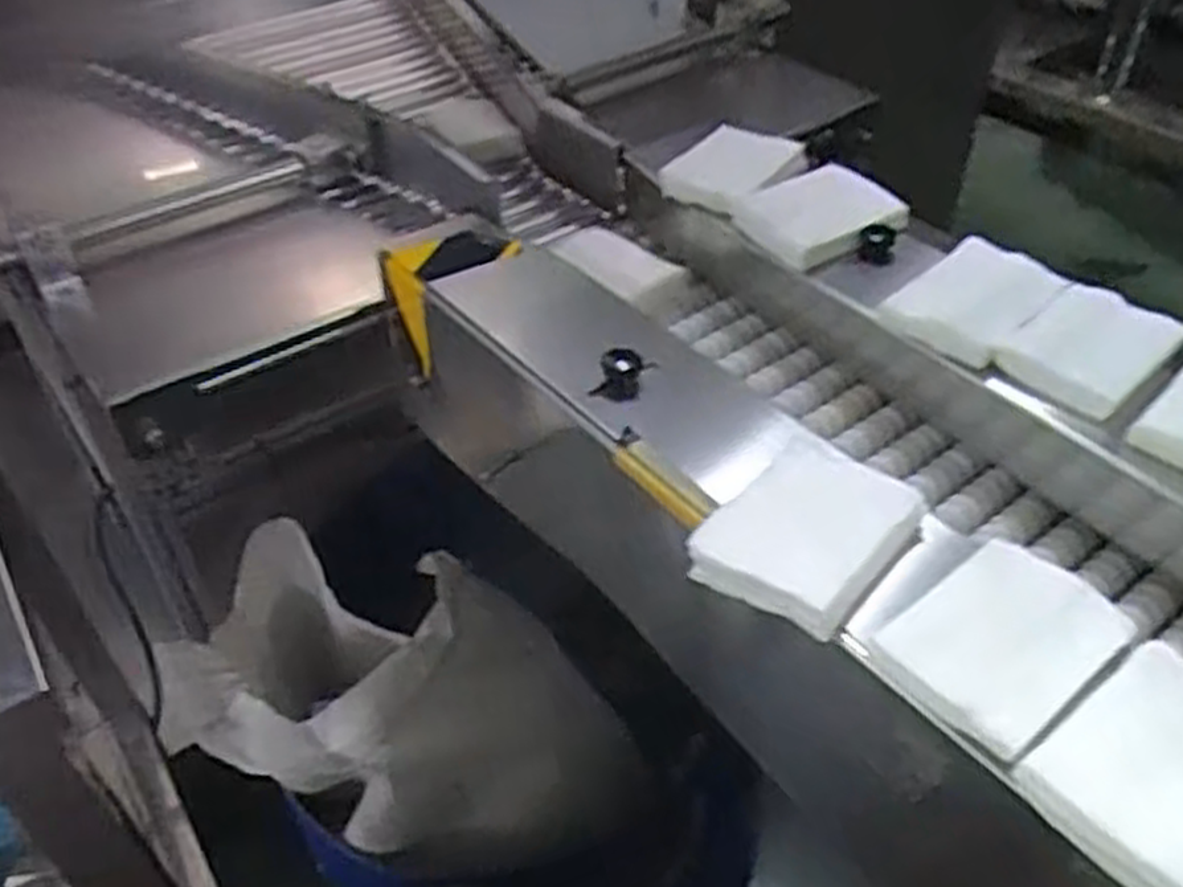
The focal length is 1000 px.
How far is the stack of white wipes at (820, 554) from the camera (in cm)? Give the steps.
Opposite edges: (720, 507), (875, 583)
Real size: about 8.4 cm
Size in pixels = sqrt((875 - 720)^2 + (583 - 507)^2) = 173 px
Distance from the camera = focal length * real size / size in pixels = 1000 * 8.4 / 173 = 48.6 cm
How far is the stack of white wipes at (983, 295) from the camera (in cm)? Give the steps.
Opposite edges: (878, 314), (1067, 281)
Real size: about 12.1 cm
Size in pixels = sqrt((1067 - 878)^2 + (314 - 281)^2) = 192 px
Distance from the camera = focal length * real size / size in pixels = 1000 * 12.1 / 192 = 63.0 cm
